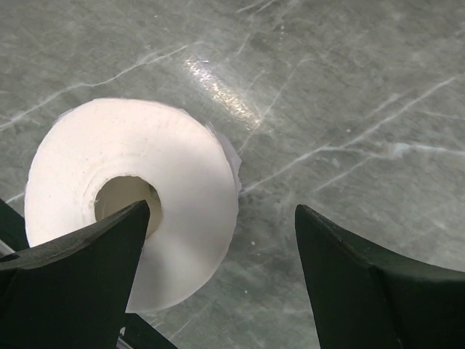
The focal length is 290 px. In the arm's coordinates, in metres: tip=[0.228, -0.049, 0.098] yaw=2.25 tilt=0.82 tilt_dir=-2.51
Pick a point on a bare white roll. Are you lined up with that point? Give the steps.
Bare white roll: at (126, 141)
Spot straight below the gripper: (220, 210)
Offset right in the image ≈ -0.046 m
Offset up in the image ≈ 0.035 m
Image right, in the arm's axes = (cos(yaw), sin(yaw)) = (cos(2.25), sin(2.25)) = (-0.628, 0.778)
Image up, in the arm's axes = (-sin(yaw), cos(yaw)) = (-0.778, -0.628)
Move = offset right × image right + offset up × image up = -0.046 × (-0.628, 0.778) + 0.035 × (-0.778, -0.628) = (0.002, -0.058) m
New position = tip + move = (0.228, -0.049) + (0.002, -0.058) = (0.230, -0.107) m
Distance to move = √(0.002² + (-0.058)²) = 0.058 m
Lined up (within 0.02 m)? 0.058 ≥ 0.02, so no
